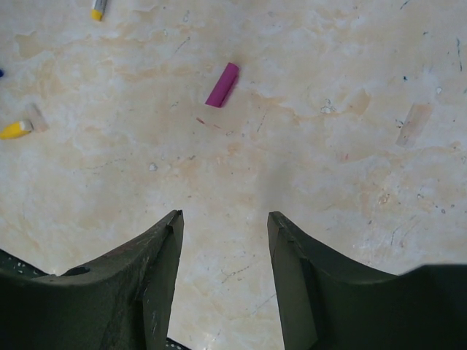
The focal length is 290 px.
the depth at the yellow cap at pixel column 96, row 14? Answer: roughly 28.0 cm
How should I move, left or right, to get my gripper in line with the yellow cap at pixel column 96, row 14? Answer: left
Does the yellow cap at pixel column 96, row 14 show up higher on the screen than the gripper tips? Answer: yes
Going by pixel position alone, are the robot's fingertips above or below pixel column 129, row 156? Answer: below
